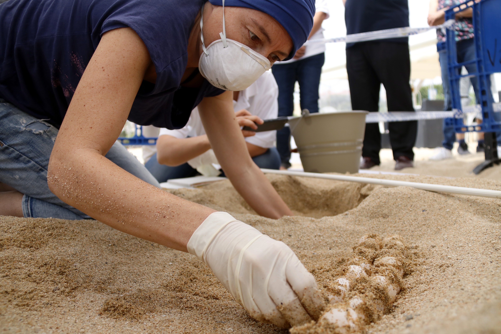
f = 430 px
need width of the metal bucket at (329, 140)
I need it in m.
0.236 m
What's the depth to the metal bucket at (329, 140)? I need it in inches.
58.3 in
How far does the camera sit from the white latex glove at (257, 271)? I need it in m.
0.569 m
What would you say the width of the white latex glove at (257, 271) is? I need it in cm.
9.7 cm
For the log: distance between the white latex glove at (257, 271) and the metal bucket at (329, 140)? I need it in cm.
97.6 cm
